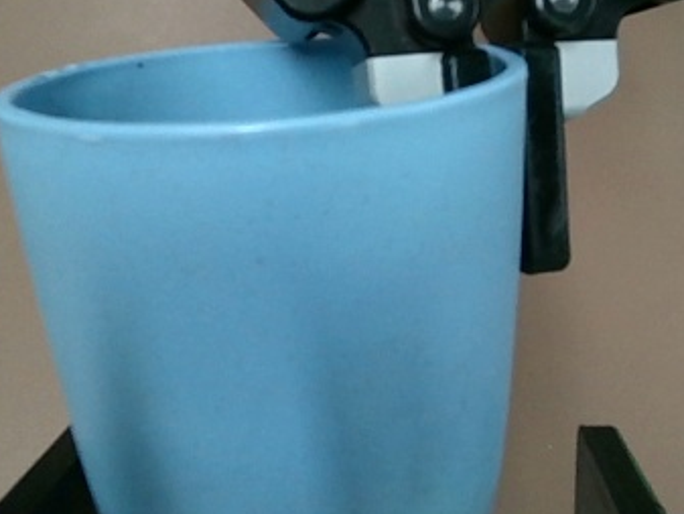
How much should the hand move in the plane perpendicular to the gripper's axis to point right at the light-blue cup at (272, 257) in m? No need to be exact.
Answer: Left 0.00 meters and up 0.05 meters
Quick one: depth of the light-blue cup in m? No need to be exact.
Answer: 0.09 meters
